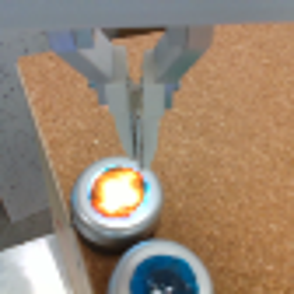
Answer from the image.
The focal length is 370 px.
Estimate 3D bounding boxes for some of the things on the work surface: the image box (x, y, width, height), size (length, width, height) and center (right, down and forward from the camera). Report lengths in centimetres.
silver round tin: [70, 158, 91, 90]; [6.5, 6.3, 4.0]; [-2.3, 4.6, 28.3] cm

